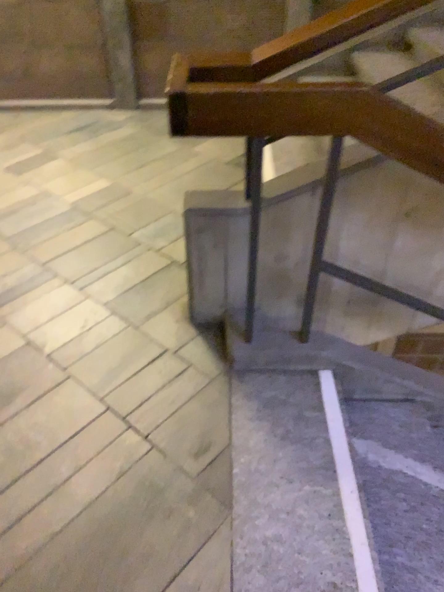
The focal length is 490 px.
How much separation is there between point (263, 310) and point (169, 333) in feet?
1.20

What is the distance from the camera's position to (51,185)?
2.82 m

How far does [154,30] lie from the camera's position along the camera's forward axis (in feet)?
11.0

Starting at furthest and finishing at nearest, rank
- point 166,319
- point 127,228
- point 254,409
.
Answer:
point 127,228 > point 166,319 > point 254,409

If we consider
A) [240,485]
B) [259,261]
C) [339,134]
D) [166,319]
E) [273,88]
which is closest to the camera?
[273,88]

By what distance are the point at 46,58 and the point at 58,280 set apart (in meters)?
2.14

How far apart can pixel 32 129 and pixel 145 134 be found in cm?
83

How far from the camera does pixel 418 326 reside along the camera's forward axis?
1897 mm

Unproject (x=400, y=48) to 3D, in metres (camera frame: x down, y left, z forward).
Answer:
(-1.50, -1.11, 3.08)

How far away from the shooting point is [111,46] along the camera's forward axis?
11.1 feet

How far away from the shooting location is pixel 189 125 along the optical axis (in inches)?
46.7

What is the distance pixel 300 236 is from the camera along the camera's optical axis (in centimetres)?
163

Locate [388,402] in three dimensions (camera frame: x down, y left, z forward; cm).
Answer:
(41, -61, 180)

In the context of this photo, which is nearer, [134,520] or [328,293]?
[134,520]

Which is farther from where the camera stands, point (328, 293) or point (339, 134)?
point (328, 293)

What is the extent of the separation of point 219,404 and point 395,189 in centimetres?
88

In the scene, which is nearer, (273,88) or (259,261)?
(273,88)

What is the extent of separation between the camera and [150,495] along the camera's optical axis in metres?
1.36

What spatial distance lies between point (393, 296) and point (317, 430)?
0.59 metres

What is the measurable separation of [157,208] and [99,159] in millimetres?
738

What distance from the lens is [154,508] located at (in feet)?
4.37

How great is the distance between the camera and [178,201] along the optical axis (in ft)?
8.61

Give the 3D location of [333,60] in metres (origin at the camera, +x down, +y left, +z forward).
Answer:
(-1.50, -0.73, 3.23)
